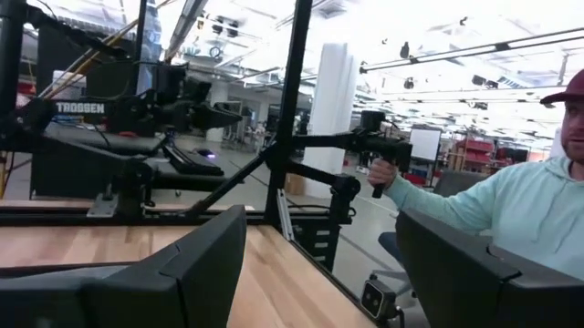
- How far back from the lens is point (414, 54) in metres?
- 4.85 m.
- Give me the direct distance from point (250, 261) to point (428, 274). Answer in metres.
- 0.54 m.
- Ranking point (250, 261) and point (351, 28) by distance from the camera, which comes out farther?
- Point (351, 28).
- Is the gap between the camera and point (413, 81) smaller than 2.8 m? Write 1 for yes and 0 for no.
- 0
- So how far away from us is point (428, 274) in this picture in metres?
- 0.08 m.
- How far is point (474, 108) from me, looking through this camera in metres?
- 4.72 m.
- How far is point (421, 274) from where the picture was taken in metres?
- 0.09 m.
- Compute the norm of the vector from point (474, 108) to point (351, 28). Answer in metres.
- 2.35 m.
